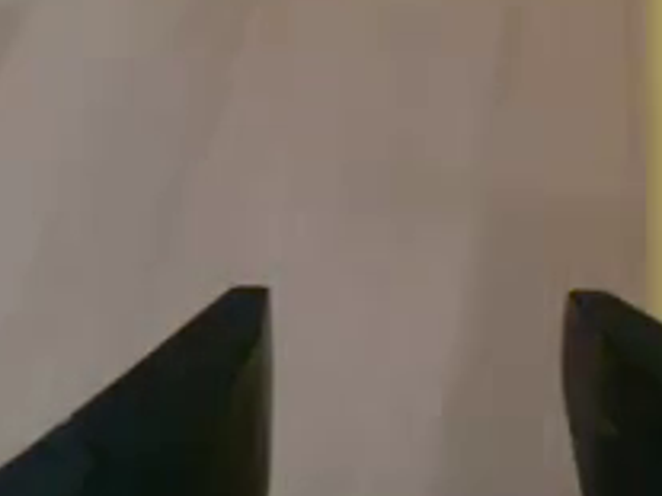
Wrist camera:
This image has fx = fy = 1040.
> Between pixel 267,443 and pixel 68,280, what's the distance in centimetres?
The distance is about 7.7 cm.
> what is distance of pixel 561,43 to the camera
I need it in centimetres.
The camera is 17.3 cm from pixel 561,43.
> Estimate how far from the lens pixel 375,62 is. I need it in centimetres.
About 17.9 cm from the camera.
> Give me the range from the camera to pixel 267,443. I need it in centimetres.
Maybe 9.8 cm.
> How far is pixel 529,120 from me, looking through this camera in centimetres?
It's about 16.5 cm away.
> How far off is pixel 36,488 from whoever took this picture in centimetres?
Close to 6.6 cm.
